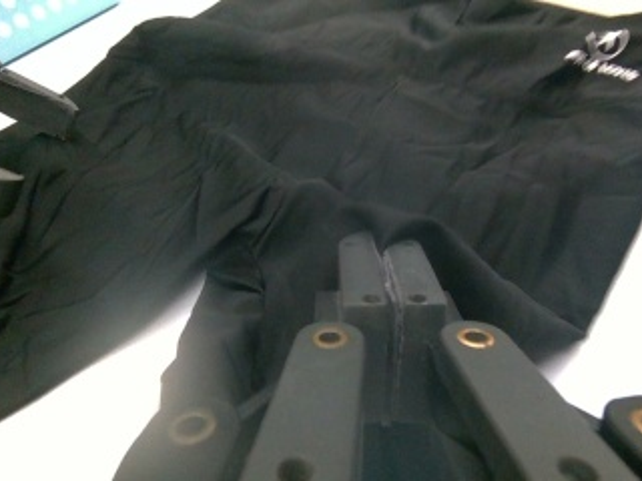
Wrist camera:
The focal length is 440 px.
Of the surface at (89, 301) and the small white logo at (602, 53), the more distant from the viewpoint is the small white logo at (602, 53).
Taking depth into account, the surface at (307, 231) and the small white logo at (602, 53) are 0.22 m apart.
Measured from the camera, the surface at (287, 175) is 0.23 m away.
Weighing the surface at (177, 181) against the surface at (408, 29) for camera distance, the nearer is the surface at (177, 181).
